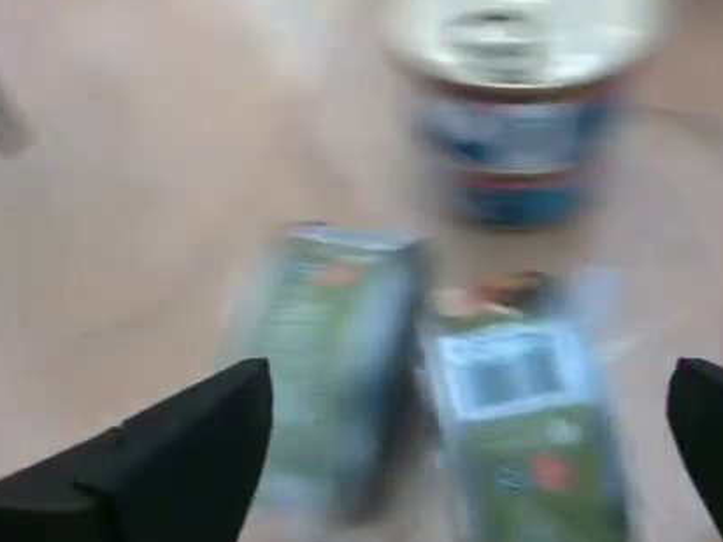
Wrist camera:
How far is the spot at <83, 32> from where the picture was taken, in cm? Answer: 35
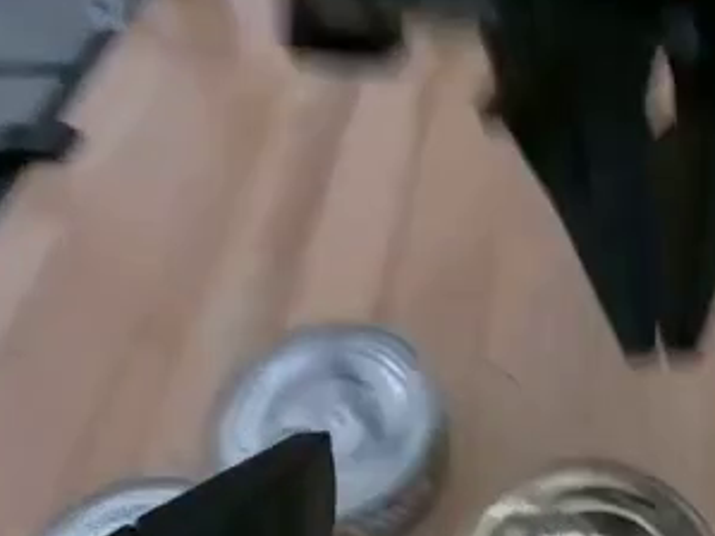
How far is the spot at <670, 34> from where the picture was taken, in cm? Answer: 17
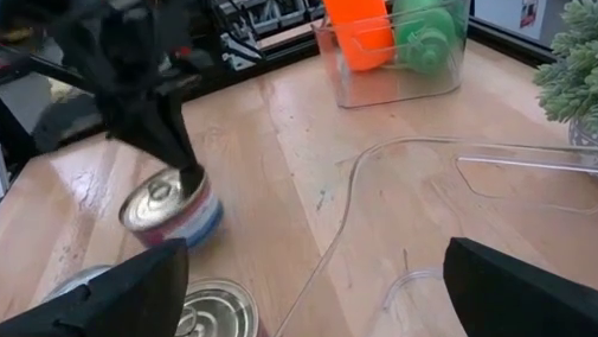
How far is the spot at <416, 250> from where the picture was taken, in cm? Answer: 29
